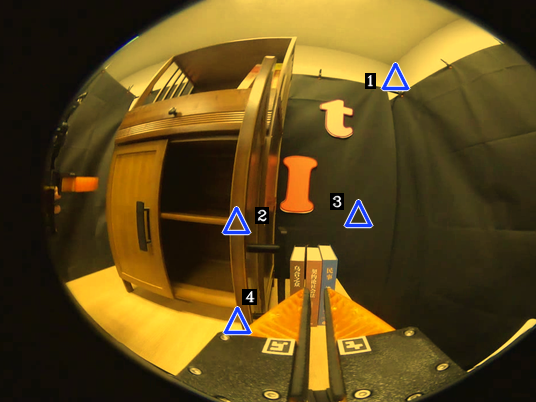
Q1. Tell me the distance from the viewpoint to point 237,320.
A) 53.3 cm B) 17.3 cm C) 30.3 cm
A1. A

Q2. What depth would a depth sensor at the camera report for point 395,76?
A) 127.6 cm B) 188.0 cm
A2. A

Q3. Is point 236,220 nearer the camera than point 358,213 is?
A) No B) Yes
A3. B

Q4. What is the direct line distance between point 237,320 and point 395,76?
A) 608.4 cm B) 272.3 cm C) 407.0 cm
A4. B

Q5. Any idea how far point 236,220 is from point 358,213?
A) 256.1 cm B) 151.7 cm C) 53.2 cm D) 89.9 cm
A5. D

